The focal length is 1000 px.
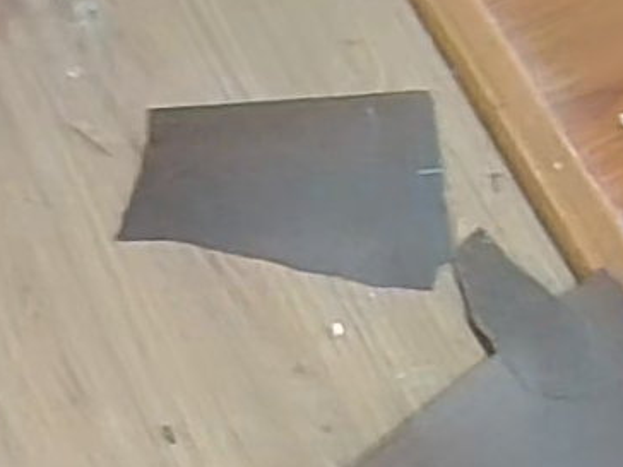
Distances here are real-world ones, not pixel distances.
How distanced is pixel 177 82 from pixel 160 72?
1.7 cm

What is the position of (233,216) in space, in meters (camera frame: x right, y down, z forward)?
(-0.060, -0.013, 0.767)

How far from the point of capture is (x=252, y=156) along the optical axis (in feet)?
2.57

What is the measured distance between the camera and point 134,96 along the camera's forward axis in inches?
31.33

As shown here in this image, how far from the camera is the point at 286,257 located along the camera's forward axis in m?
0.76

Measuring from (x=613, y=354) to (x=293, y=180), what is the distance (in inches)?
10.66

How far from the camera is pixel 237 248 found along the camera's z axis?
2.492ft

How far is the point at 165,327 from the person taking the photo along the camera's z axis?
73.0cm

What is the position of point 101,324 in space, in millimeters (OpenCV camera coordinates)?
(-156, 67, 730)

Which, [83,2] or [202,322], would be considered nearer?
[202,322]

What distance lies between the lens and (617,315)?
2.413 ft

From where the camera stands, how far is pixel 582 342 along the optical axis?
0.73 meters

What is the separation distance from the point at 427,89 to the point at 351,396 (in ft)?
0.85

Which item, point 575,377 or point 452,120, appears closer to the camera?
point 575,377

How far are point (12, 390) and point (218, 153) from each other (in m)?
0.24

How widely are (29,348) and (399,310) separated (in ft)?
0.90

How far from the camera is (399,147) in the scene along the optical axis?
792 millimetres

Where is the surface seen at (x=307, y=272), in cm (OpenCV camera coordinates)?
(-0.3, 3.0, 75.6)

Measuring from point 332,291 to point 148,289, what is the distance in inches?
5.46

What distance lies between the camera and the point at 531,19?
841mm
